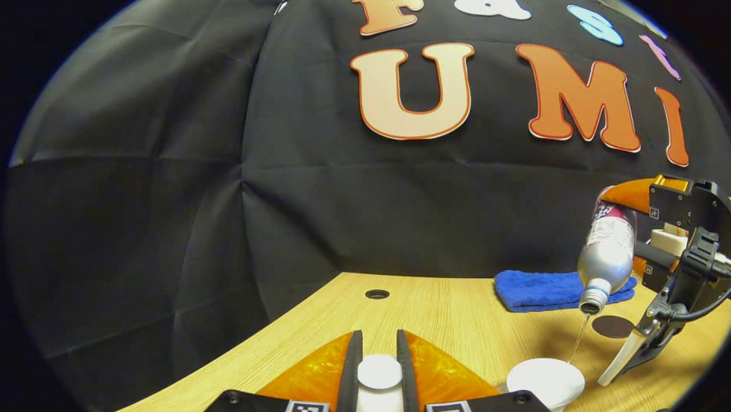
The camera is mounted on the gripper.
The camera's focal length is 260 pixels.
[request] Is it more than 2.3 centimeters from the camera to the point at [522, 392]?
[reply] Yes
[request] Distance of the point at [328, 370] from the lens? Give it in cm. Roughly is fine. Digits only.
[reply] 9
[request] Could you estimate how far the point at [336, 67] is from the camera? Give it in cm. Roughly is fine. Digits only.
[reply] 61
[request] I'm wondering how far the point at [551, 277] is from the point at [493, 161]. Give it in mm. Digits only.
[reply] 360
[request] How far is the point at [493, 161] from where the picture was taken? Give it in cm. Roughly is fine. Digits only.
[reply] 53
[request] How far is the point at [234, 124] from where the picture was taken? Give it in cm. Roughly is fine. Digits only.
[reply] 59
